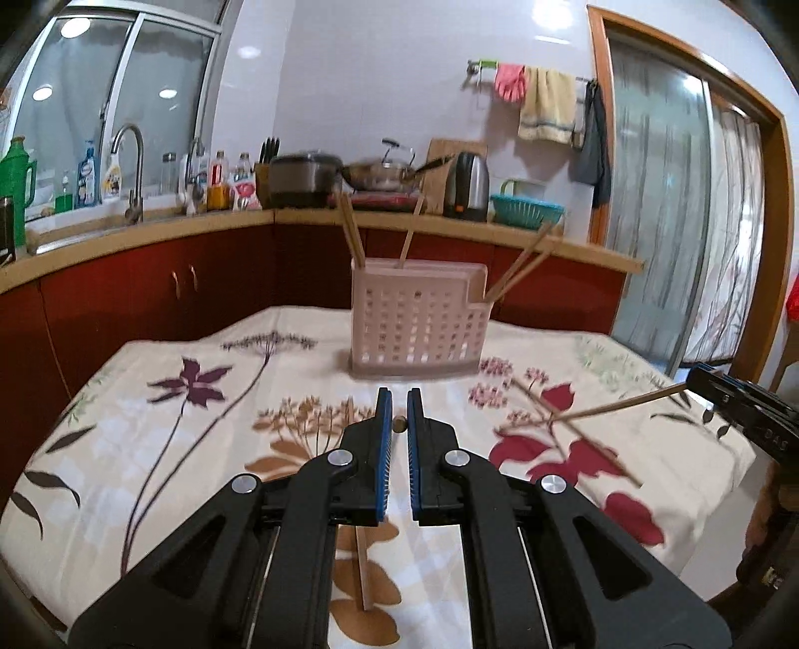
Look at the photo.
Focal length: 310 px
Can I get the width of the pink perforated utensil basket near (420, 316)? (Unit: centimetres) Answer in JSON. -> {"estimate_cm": 17.9}
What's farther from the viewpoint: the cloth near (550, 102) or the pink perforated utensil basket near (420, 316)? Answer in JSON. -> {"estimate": "cloth"}
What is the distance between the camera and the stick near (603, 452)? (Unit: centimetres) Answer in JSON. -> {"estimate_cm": 27.5}
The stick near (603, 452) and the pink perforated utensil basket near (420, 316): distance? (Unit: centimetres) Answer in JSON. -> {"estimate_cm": 28.0}
